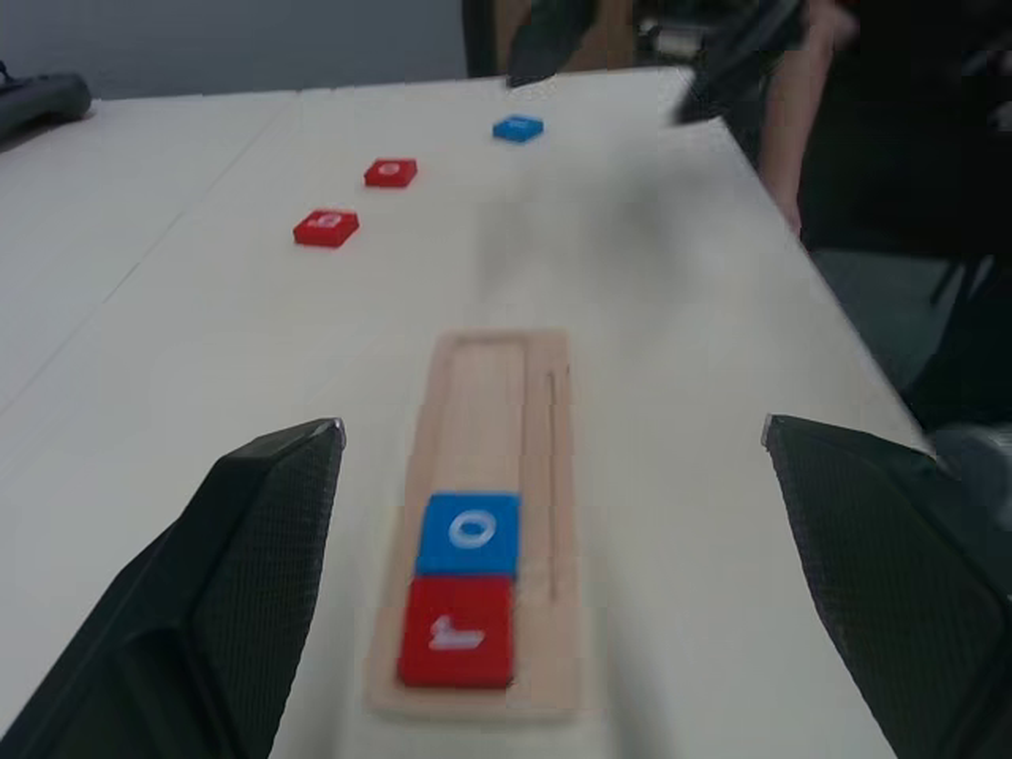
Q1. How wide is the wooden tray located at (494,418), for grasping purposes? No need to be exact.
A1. 58 mm

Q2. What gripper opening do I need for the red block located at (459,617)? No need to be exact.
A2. 30 mm

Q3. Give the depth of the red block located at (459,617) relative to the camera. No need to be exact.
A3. 173 mm

